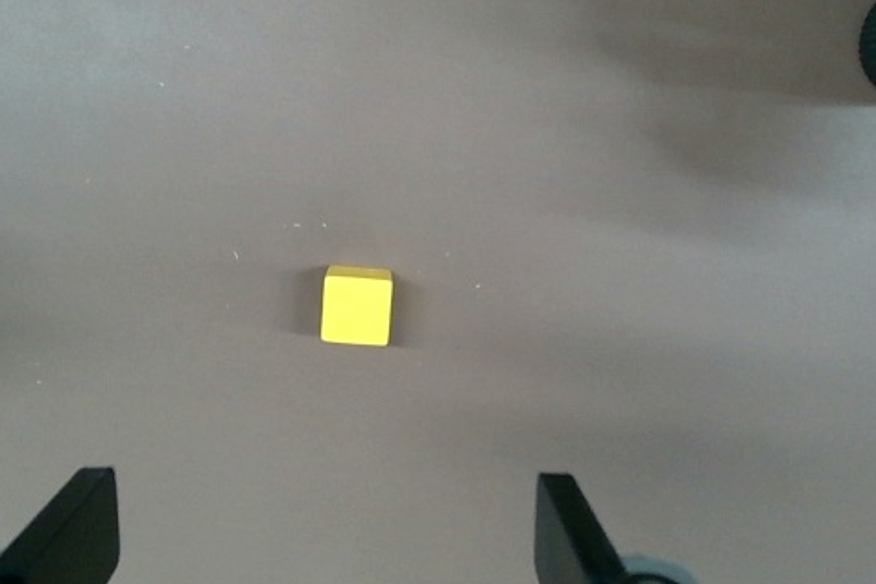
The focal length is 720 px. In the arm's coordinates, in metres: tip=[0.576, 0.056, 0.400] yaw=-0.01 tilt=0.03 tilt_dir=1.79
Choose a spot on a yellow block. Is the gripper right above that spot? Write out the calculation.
Yellow block: pixel (358, 293)
Where the gripper would land: (365, 261)
Gap right in the image ≈ -0.005 m
Gap up in the image ≈ -0.016 m
Image right, in the arm's axes = (cos(yaw), sin(yaw)) = (cos(-0.01), sin(-0.01)) = (1.000, -0.010)
Image up, in the arm's axes = (-sin(yaw), cos(yaw)) = (0.010, 1.000)
Move = gap right × image right + gap up × image up = -0.005 × (1.000, -0.010) + (-0.016) × (0.010, 1.000) = (-0.005, -0.016) m
Target = tip + move = (0.576, 0.056) + (-0.005, -0.016) = (0.571, 0.040) m
Length of the move = √((-0.005)² + (-0.016)²) = 0.017 m
Lined up (within 0.02 m)? 0.017 < 0.02, so yes
